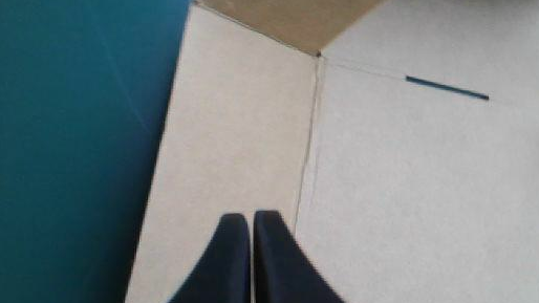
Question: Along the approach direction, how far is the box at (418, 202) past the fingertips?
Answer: 184 mm

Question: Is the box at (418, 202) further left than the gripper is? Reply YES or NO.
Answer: NO

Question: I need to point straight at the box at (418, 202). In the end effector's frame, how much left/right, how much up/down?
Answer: right by 108 mm; down by 96 mm

